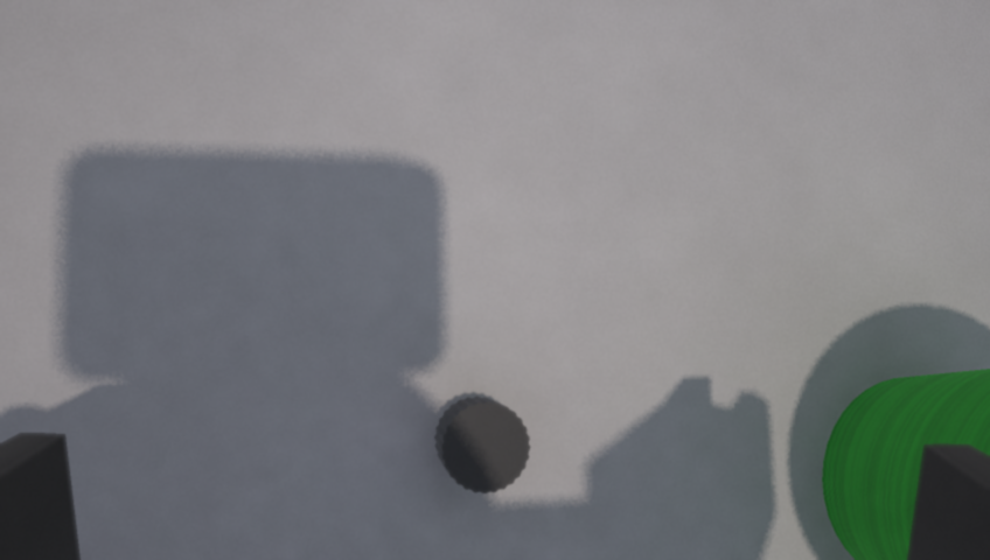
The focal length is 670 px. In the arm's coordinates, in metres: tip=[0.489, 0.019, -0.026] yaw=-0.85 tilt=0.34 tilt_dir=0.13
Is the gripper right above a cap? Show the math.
Cap: pixel (482, 445)
Where the gripper would land: (454, 460)
Error right in the picture ≈ 0.005 m
Error up in the picture ≈ 0.003 m
Picture right, in the arm's axes = (cos(yaw), sin(yaw)) = (cos(-0.85), sin(-0.85)) = (0.660, -0.751)
Picture up, in the arm's axes = (-sin(yaw), cos(yaw)) = (0.751, 0.660)
Move = error right × picture right + error up × picture up = 0.005 × (0.660, -0.751) + 0.003 × (0.751, 0.660) = (0.006, -0.002) m
Goal = tip + move = (0.489, 0.019) + (0.006, -0.002) = (0.495, 0.017) m
Length of the move = √(0.006² + (-0.002)²) = 0.006 m
Lined up (within 0.02 m)? 0.006 < 0.02, so yes
